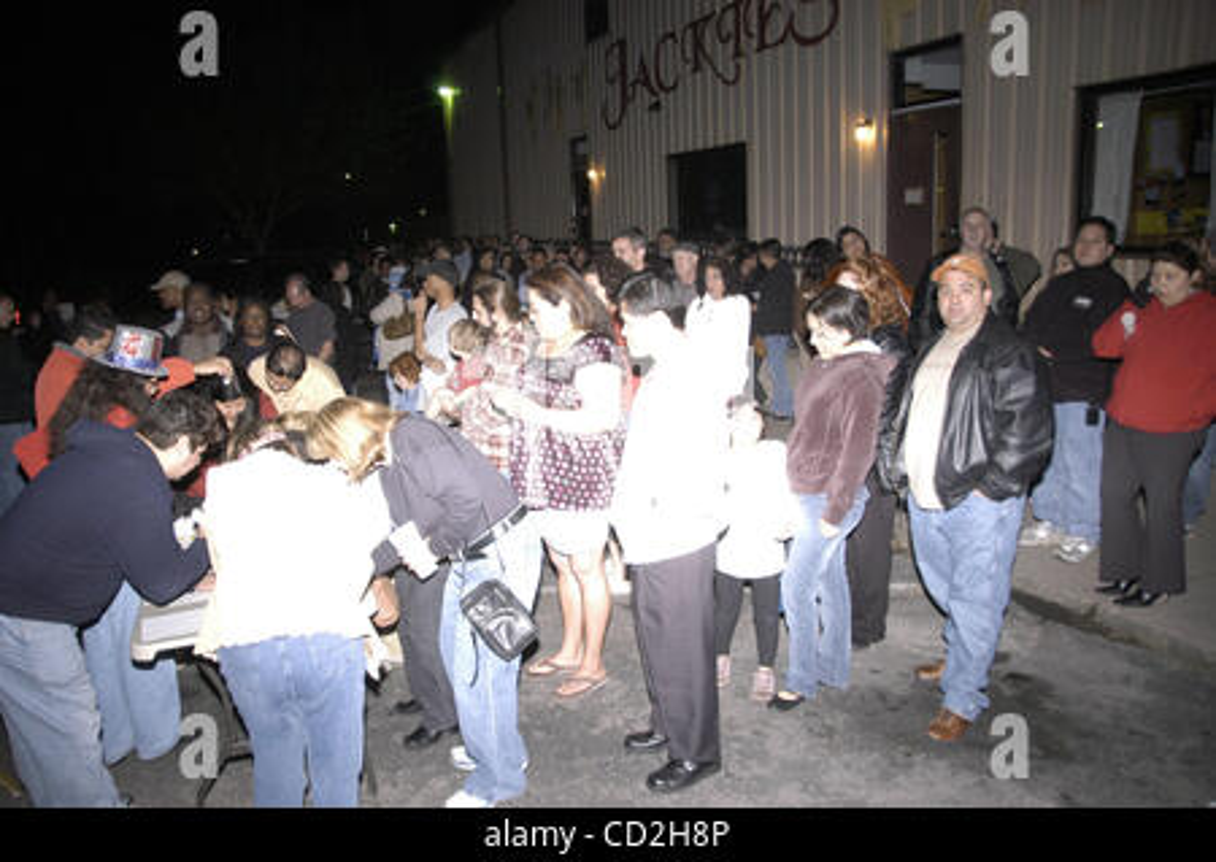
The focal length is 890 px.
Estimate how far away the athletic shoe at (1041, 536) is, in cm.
605.9
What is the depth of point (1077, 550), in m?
5.73
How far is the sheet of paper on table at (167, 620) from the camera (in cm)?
358.7
